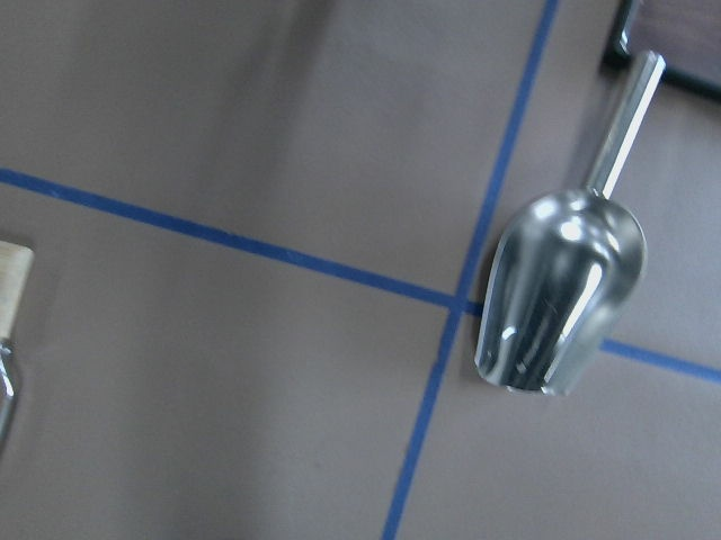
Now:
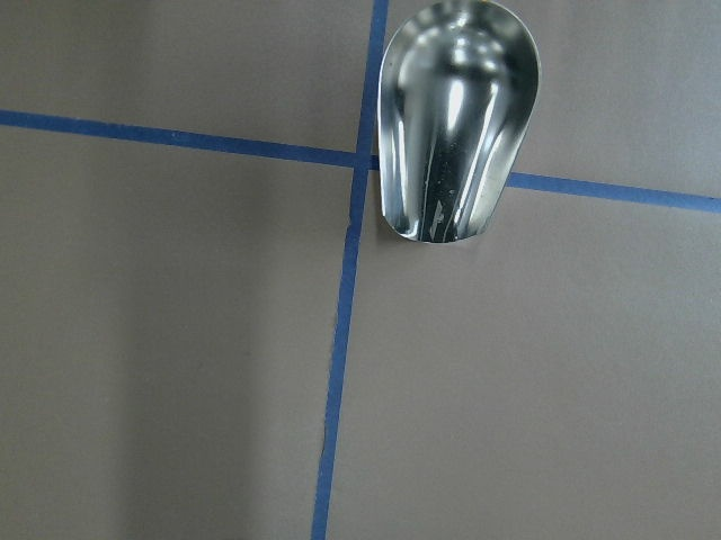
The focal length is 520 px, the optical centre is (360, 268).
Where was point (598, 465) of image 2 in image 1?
out of view
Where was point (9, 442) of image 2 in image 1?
out of view
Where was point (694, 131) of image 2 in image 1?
out of view
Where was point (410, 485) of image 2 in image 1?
out of view
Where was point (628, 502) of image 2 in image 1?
out of view
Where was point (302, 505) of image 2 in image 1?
out of view
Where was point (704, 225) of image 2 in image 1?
out of view
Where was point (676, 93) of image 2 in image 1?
out of view
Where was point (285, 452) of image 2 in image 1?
out of view
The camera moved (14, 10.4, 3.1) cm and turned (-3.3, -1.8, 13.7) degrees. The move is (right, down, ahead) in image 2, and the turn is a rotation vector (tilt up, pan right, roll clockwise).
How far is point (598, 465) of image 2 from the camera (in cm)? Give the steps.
Same point in image 1: out of view, so can't triangulate
Estimated depth: about 37.2 cm
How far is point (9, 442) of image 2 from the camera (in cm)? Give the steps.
Same point in image 1: out of view, so can't triangulate
Estimated depth: about 35.0 cm
